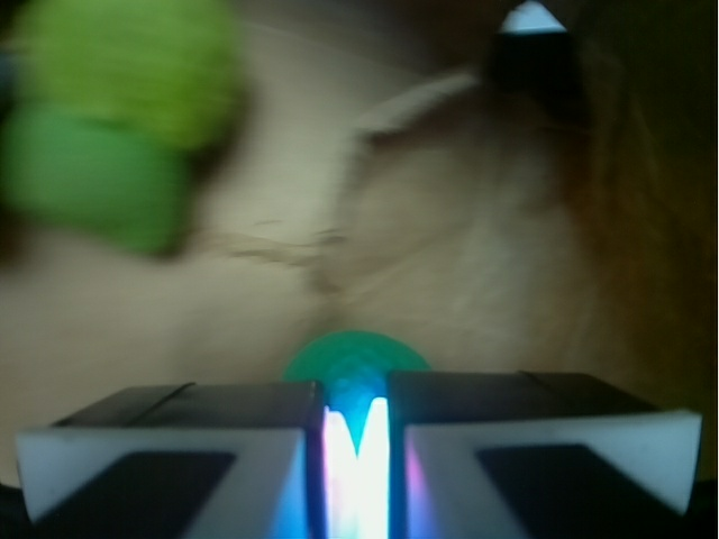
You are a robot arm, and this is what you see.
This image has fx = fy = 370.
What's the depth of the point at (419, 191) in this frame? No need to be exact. 0.12 m
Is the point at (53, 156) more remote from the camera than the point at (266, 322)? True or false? false
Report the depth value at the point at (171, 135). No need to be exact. 0.08 m
